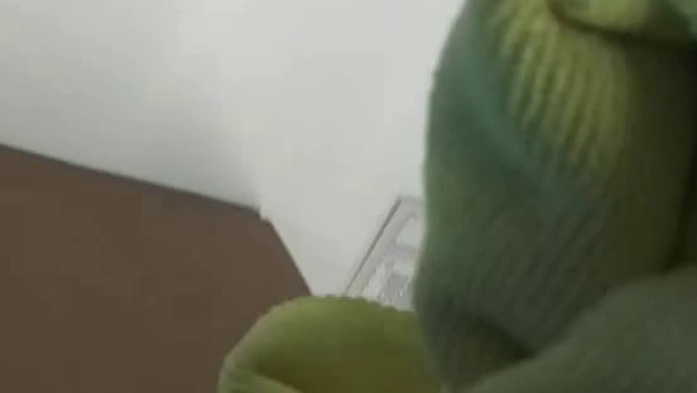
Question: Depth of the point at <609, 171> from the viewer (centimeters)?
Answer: 9.3 centimeters

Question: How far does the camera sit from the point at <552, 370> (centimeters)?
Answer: 9.3 centimeters

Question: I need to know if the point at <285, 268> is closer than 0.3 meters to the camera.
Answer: No

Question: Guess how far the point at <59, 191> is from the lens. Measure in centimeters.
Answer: 41.7 centimeters

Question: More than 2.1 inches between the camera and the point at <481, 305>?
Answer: Yes

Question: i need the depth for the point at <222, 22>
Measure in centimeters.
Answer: 43.6 centimeters

